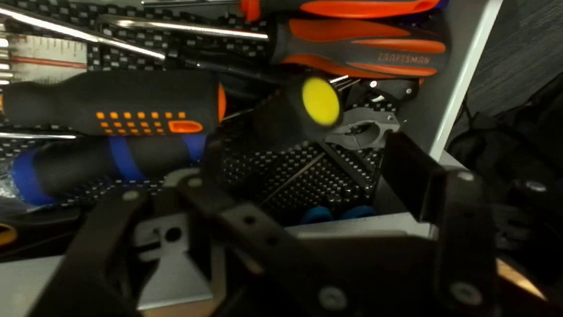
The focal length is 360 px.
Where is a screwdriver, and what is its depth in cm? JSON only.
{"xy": [345, 4], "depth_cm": 18.5}
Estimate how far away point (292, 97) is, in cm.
18.6
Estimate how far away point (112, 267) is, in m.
0.087
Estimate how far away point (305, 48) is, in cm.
19.3
